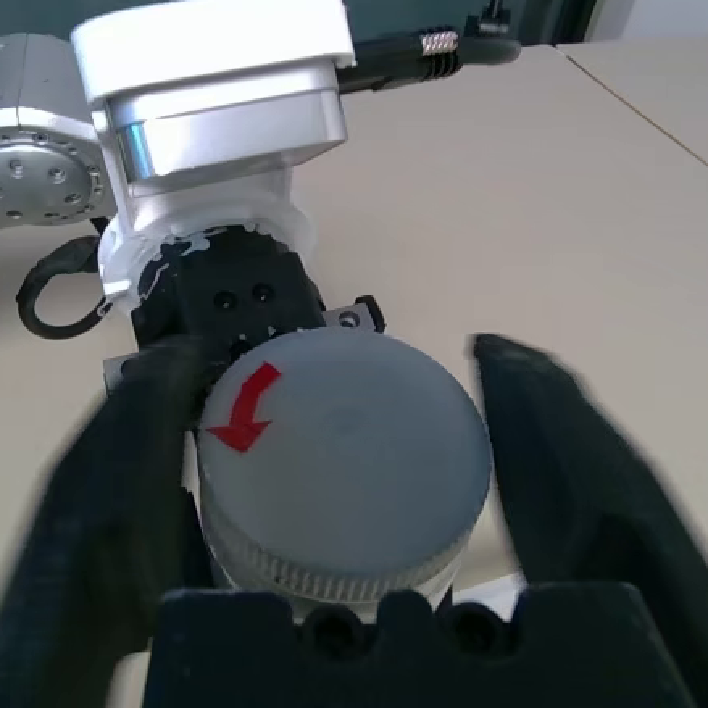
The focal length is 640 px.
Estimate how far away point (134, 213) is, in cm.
18.7
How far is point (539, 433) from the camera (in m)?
0.095
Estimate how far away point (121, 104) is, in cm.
14.5
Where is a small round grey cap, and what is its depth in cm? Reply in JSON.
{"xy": [345, 453], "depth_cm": 10.8}
